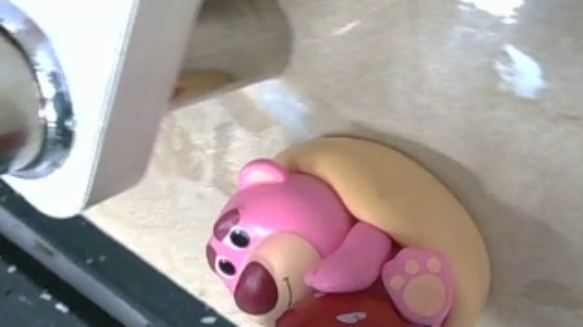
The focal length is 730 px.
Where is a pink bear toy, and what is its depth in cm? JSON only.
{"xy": [287, 241], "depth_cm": 14.6}
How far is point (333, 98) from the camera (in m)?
0.17
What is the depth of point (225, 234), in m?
0.15
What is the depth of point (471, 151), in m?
0.15
